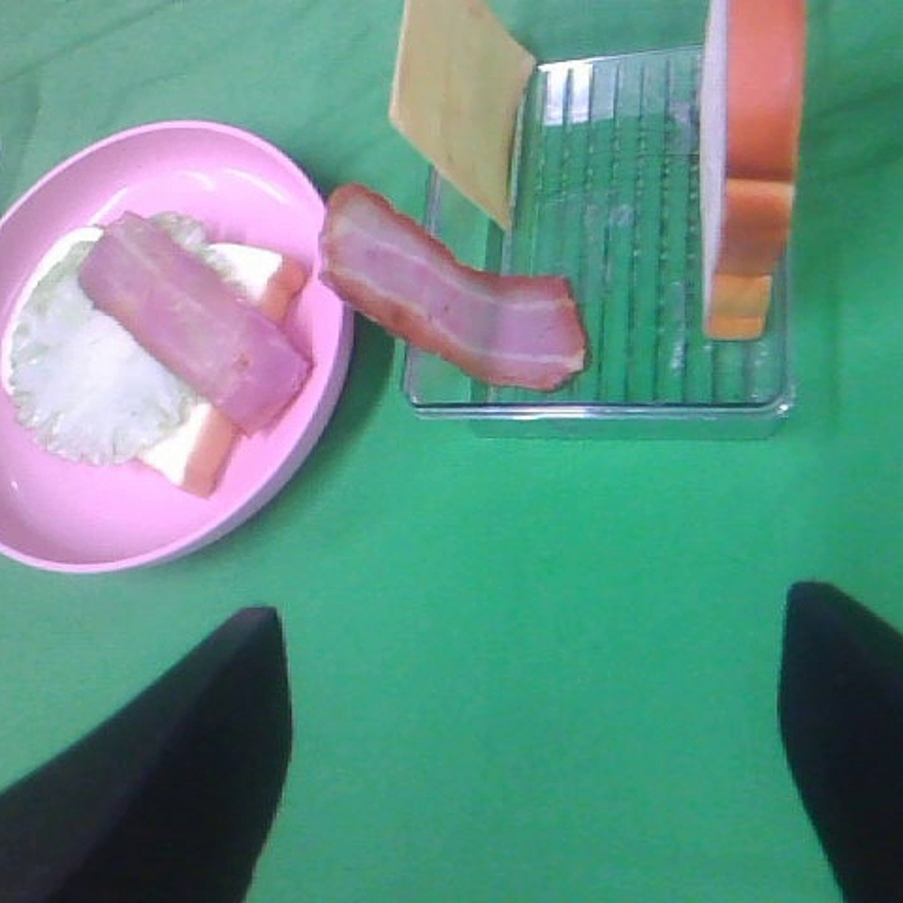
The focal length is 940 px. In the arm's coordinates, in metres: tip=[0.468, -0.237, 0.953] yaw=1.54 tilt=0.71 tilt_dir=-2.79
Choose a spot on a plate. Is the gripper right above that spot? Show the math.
Plate: at (51, 512)
Spot straight below the gripper: (697, 681)
Gap right in the picture ≈ -0.274 m
Gap up in the picture ≈ 0.073 m
Picture right, in the arm's axes = (cos(yaw), sin(yaw)) = (cos(1.54), sin(1.54)) = (0.031, 1.000)
Picture up, in the arm's axes = (-sin(yaw), cos(yaw)) = (-1.000, 0.031)
Move = gap right · picture right + gap up · picture up = -0.274 · (0.031, 1.000) + 0.073 · (-1.000, 0.031) = (-0.081, -0.272) m
Target = tip + move = (0.468, -0.237) + (-0.081, -0.272) = (0.387, -0.509) m
Length of the move = √((-0.081)² + (-0.272)²) = 0.284 m
Lined up (within 0.02 m)? 0.284 ≥ 0.02, so no
